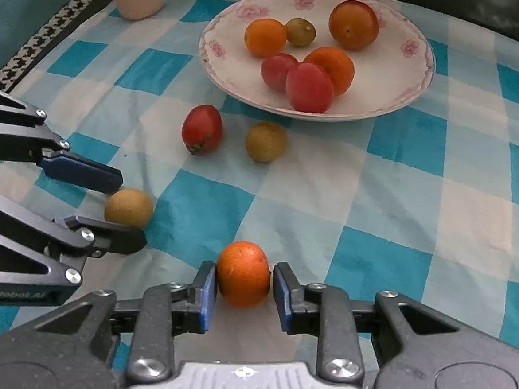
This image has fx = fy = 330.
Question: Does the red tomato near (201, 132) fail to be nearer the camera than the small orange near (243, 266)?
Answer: Yes.

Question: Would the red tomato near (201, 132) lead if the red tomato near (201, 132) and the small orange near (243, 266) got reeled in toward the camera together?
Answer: No.

